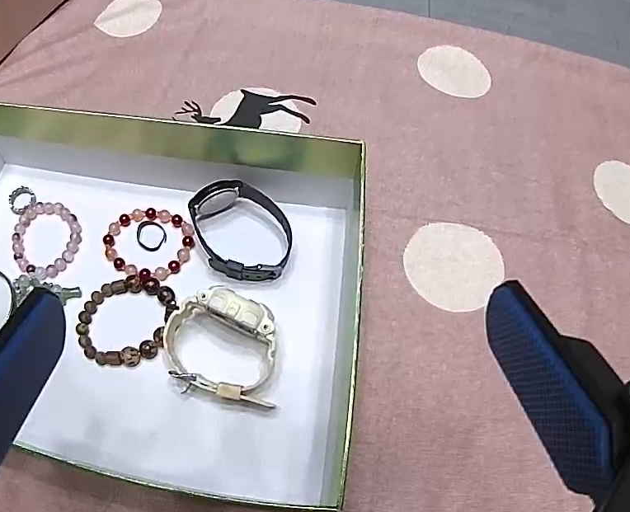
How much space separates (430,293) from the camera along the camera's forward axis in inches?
13.12

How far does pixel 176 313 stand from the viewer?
28.0 cm

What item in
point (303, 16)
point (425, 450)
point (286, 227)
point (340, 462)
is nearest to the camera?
point (340, 462)

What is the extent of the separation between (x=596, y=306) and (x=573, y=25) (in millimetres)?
1289

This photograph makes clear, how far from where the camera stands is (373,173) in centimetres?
37.6

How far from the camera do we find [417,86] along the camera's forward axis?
0.426 m

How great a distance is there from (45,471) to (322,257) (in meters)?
0.224

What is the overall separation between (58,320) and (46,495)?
21.5 cm

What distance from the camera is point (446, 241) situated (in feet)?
1.156

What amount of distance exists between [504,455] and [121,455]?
0.224 meters

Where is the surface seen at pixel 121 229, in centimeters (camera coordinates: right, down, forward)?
(-13.2, -1.5, 33.2)

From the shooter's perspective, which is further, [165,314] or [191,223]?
[191,223]

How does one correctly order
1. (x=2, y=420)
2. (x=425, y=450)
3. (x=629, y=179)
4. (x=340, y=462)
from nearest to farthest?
(x=2, y=420) < (x=340, y=462) < (x=425, y=450) < (x=629, y=179)

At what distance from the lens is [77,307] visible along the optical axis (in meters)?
0.302

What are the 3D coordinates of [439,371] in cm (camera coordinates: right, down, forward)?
(7.8, 7.5, 30.9)

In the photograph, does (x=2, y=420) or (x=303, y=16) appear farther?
(x=303, y=16)

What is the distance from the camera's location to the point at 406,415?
0.294 m

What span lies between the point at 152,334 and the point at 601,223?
13.60 inches

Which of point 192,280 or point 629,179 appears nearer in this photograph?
point 192,280

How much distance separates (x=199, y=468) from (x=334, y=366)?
10.0 cm

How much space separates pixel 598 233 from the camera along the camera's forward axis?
365 mm

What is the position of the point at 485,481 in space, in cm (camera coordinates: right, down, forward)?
(10.3, 14.2, 27.6)

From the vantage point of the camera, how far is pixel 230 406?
28.6 cm
